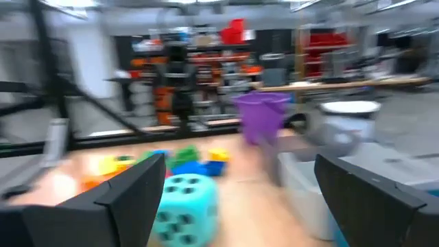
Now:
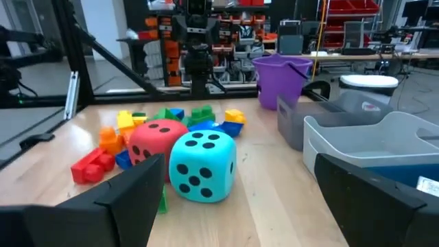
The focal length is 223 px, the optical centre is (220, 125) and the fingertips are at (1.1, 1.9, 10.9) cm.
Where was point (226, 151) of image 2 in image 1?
[206, 195]
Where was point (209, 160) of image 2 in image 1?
[189, 206]
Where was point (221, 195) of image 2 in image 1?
[202, 241]
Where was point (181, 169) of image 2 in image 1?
[161, 216]
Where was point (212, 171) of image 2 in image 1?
[192, 217]
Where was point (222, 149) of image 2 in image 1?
[202, 194]
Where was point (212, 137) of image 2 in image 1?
[192, 181]
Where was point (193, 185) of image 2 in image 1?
[173, 232]
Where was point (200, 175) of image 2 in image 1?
[180, 221]
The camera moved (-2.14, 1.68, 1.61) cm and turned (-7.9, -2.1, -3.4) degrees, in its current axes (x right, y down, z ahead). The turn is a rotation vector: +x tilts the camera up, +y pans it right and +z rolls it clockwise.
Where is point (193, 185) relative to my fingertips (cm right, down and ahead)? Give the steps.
Same point in image 1: (173, 232)
Lens distortion: small
With the camera's turn undone = (173, 232) rotated by (7.9, 2.1, 3.4) degrees = (179, 193)
Shift in x = 179 - 193 = -14 px
Pixels from centre = 179 - 220 = -41 px
Depth = (focal length * move right - pixels from centre * move ahead) / shift = (223 * (-2.14) - (-41) * 1.61) / (-14) = (-477.22 - (-66.01)) / (-14) = -411.21 / (-14) = 29.4 cm
Right of the camera = (x - centre x) * depth / focal length = (193 - 220) * 29.4 / 223 = -3.6 cm
Down from the camera = (y - centre y) * depth / focal length = (185 - 125) * 29.4 / 223 = 7.9 cm
From the fingertips = (right, down, depth) - fingertips = (-3.6, 7.9, 29.4) - (1.1, 1.9, 10.9) = (-4.7, 6.0, 18.5) cm
Is that point where the fingertips would close? no
